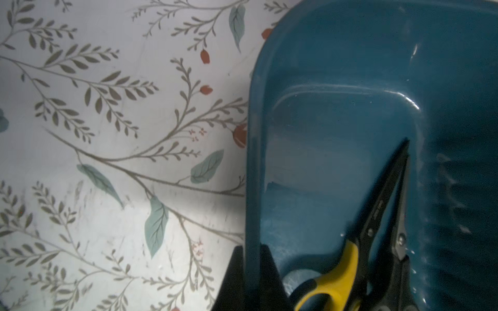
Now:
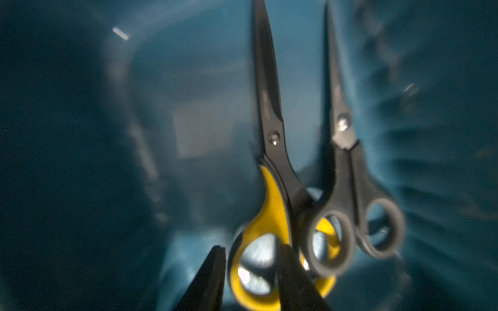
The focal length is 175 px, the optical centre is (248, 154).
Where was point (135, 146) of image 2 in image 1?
[265, 142]
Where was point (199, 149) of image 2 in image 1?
[305, 163]
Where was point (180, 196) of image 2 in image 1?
[281, 192]
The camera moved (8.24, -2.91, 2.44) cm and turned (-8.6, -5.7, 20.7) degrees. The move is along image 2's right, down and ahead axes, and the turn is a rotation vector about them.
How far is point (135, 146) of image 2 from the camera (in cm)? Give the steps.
Same point in image 1: (265, 142)
Lens distortion: small
Corrected for the turn = (265, 142) rotated by (8.6, 5.7, -20.7) degrees = (273, 107)
Shift in x = 273 - 135 = 138 px
Pixels from centre = 273 - 248 = 25 px
Depth = (focal length × move right - pixels from centre × move ahead) / shift = (175 × 8.24 - 25 × 2.44) / 138 = (1442 - 61) / 138 = 1381 / 138 = 10.0 cm
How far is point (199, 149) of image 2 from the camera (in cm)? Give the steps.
Same point in image 1: (305, 163)
Lens distortion: small
Corrected for the turn = (305, 163) rotated by (8.6, 5.7, -20.7) degrees = (320, 112)
Shift in x = 320 - 199 = 121 px
Pixels from centre = 320 - 248 = 72 px
Depth = (focal length × move right - pixels from centre × move ahead) / shift = (175 × 8.24 - 72 × 2.44) / 121 = (1442 - 175.68) / 121 = 1266.32 / 121 = 10.5 cm
